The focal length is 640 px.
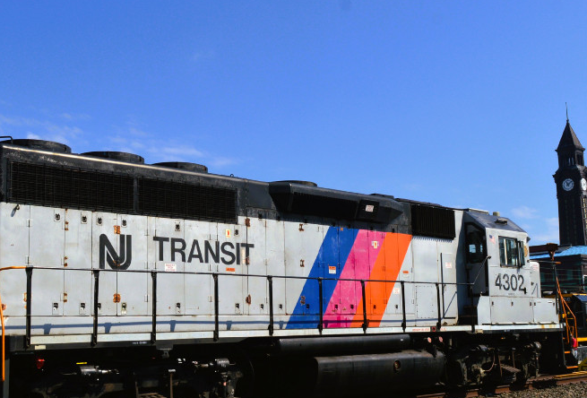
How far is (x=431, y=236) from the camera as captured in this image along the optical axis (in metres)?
13.8

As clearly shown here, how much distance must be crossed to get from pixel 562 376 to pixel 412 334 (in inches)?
236

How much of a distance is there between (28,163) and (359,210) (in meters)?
6.20

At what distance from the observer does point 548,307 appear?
15778 mm

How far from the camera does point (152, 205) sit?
975 cm

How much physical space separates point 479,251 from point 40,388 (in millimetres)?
9774

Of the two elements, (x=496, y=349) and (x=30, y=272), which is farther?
(x=496, y=349)

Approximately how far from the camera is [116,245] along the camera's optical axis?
365 inches

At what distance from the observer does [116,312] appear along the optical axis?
9.07 meters

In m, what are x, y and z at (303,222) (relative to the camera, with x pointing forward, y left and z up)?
(11.69, -0.18, -0.44)

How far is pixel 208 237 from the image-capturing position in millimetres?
10302

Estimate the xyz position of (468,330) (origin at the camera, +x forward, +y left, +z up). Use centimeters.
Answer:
(1340, -367, -276)

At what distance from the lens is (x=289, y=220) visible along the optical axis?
453 inches

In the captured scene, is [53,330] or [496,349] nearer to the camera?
[53,330]

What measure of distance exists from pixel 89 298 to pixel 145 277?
897 mm

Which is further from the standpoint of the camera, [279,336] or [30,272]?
[279,336]

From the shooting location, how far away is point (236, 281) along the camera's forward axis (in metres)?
10.5

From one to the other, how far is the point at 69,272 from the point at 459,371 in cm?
826

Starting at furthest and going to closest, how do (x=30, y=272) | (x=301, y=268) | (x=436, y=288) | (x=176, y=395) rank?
(x=436, y=288) → (x=301, y=268) → (x=176, y=395) → (x=30, y=272)

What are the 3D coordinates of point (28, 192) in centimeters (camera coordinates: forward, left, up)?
(866, 362, 9)

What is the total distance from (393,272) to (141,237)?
554cm

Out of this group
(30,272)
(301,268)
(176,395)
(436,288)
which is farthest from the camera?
(436,288)

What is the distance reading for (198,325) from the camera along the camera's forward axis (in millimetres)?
9902
